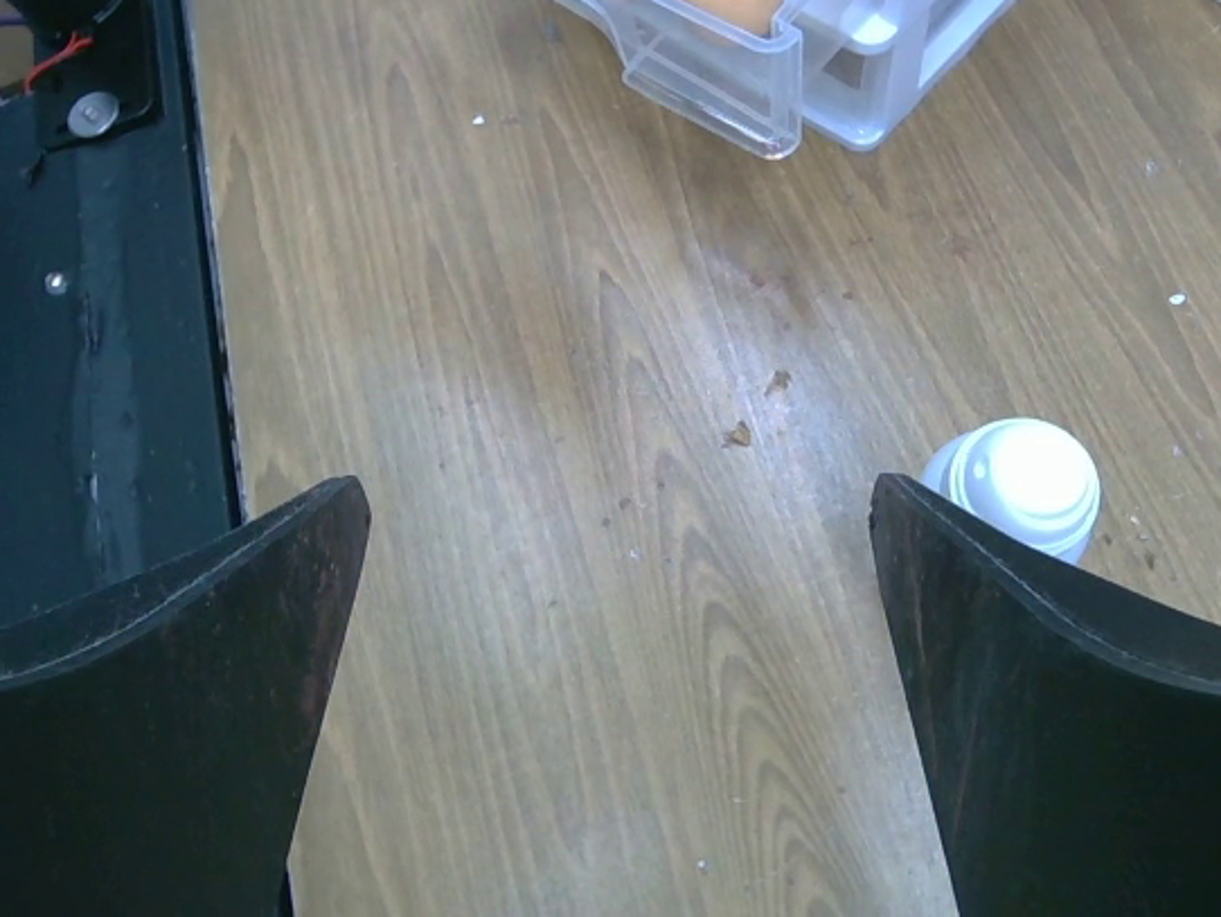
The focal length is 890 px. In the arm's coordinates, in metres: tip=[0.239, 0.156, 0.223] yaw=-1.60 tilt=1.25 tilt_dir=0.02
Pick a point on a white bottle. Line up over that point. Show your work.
White bottle: pixel (1021, 476)
Going straight down, the gripper lands at: (710, 631)
Gap right in the picture ~ 0.082 m
Gap up in the picture ~ 0.015 m
Picture right, in the arm's axes = (cos(yaw), sin(yaw)) = (cos(-1.60), sin(-1.60)) = (-0.029, -1.000)
Picture up, in the arm's axes = (-sin(yaw), cos(yaw)) = (1.000, -0.029)
Move = gap right * picture right + gap up * picture up = 0.082 * (-0.029, -1.000) + 0.015 * (1.000, -0.029) = (0.013, -0.082) m
Target = tip + move = (0.239, 0.156) + (0.013, -0.082) = (0.252, 0.074) m
Length of the move = sqrt(0.013**2 + (-0.082)**2) = 0.083 m
Lined up already (within 0.02 m)? 0.083 >= 0.02, so no
